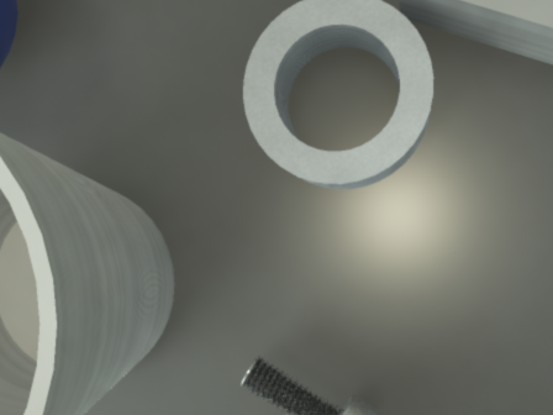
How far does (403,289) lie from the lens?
0.558ft

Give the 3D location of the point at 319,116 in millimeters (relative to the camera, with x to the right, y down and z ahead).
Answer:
(12, -26, 177)

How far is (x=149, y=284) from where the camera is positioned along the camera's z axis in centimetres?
15.8

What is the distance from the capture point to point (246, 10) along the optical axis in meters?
0.183

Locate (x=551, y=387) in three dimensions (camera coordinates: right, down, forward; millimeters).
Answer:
(74, 48, 160)

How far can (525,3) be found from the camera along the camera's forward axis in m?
0.143

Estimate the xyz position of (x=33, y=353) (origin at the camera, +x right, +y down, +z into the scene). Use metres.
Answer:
(-0.073, 0.044, 0.189)

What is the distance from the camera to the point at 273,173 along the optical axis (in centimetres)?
17.9

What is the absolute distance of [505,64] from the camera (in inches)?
6.58

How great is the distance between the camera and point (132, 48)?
19.0 cm

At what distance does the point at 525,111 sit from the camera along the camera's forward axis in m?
0.165

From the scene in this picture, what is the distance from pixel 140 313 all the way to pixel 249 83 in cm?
6.4

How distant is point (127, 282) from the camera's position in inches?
5.50

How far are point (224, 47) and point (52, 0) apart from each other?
0.188 feet
